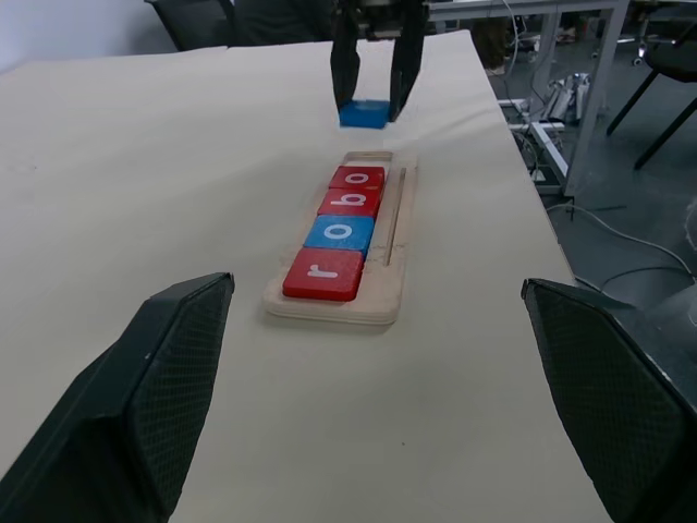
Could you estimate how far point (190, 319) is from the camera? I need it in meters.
0.076 meters
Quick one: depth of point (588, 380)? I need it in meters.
0.076 meters
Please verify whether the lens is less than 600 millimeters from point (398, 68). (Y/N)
Y
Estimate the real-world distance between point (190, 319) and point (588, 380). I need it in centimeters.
7.2 centimeters
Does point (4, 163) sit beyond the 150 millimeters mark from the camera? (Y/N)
Y
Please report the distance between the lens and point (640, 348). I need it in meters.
0.064 meters
